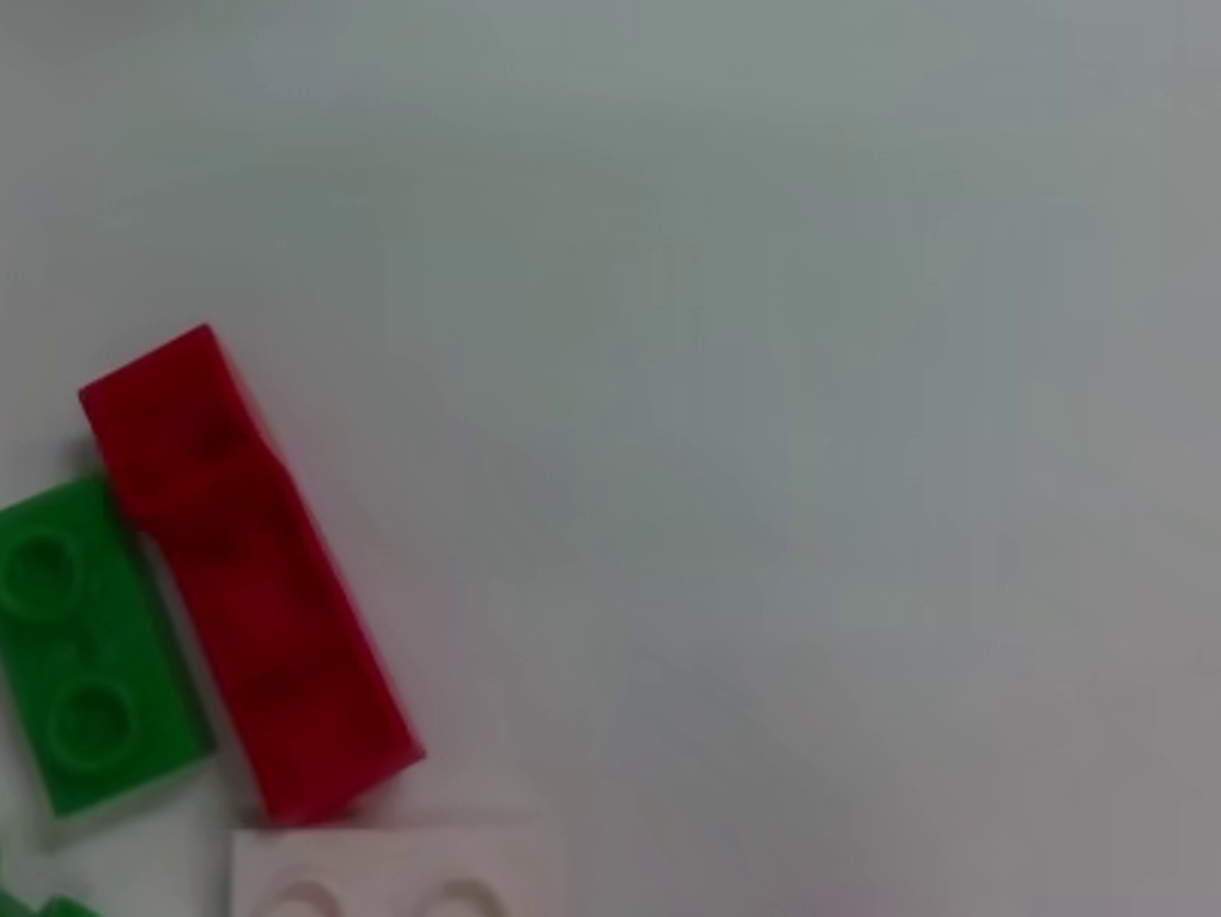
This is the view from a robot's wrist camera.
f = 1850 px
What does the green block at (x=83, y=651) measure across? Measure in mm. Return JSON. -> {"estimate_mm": 17}
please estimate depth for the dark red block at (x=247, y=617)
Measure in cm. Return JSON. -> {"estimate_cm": 18.2}
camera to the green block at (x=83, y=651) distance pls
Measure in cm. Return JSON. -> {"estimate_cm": 18.1}
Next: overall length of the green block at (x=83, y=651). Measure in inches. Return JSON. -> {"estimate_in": 1.2}
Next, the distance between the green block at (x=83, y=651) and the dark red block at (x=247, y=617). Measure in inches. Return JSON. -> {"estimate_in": 0.6}
